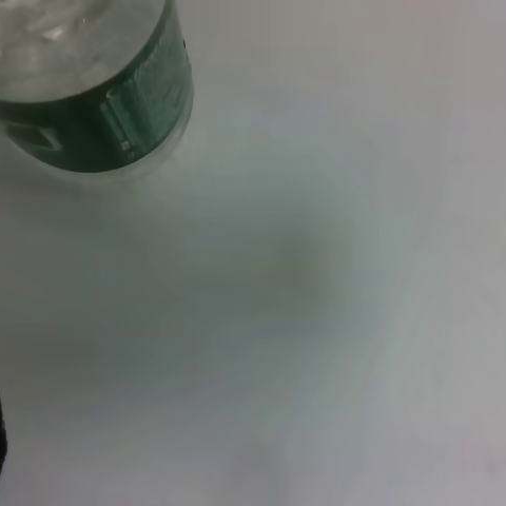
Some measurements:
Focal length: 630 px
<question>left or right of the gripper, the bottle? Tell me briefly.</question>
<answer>I'm going with left.</answer>
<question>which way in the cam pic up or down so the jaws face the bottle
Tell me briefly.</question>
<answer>Should be up.</answer>
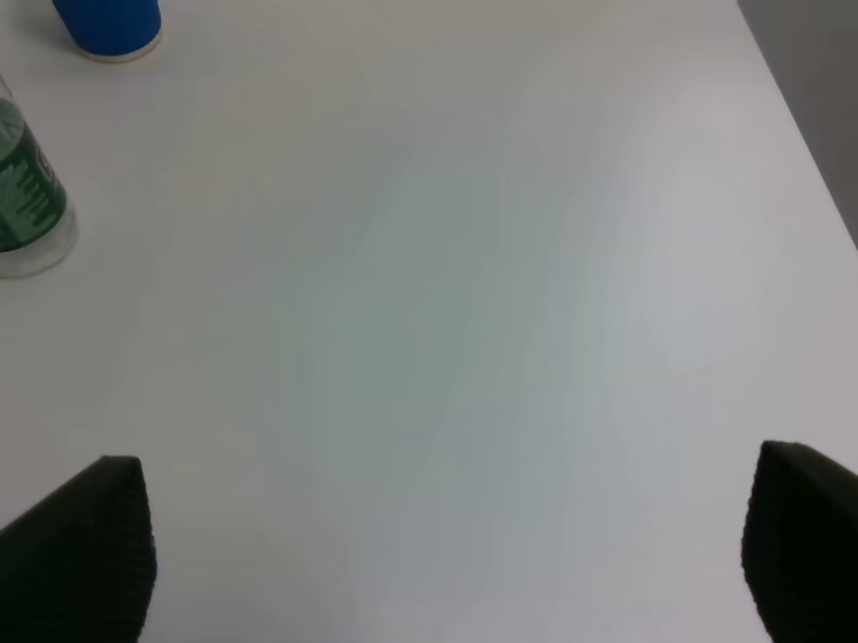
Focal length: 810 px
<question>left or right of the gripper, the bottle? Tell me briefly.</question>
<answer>I'm going with left.</answer>
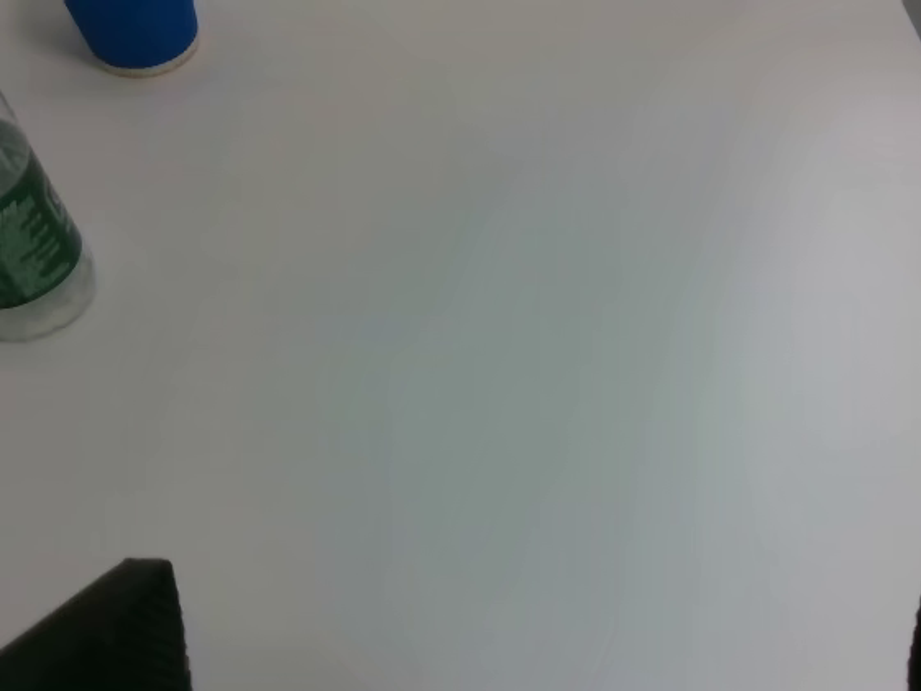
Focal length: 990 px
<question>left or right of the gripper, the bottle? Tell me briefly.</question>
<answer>I'm going with left.</answer>
